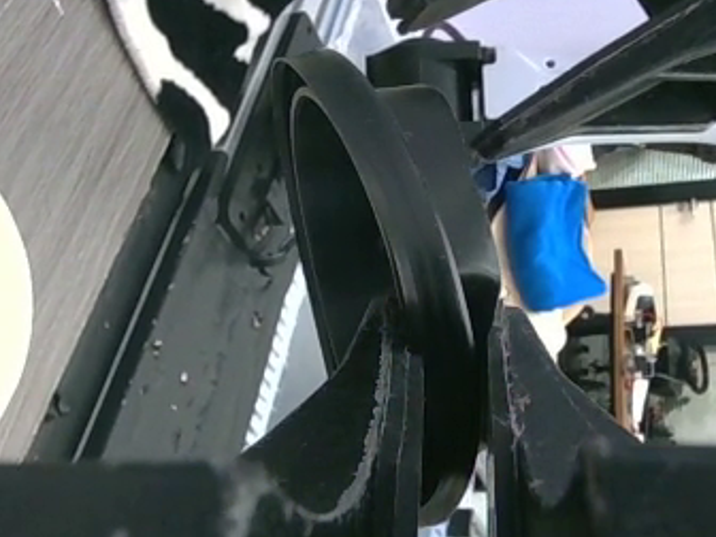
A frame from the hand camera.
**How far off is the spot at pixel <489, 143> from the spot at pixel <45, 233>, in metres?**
0.268 m

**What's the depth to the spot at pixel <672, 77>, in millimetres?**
167 mm.

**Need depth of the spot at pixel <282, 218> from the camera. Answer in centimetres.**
I'd say 55.8 cm.

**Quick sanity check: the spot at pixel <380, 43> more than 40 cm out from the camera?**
yes

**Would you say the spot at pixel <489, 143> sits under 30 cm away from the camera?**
yes

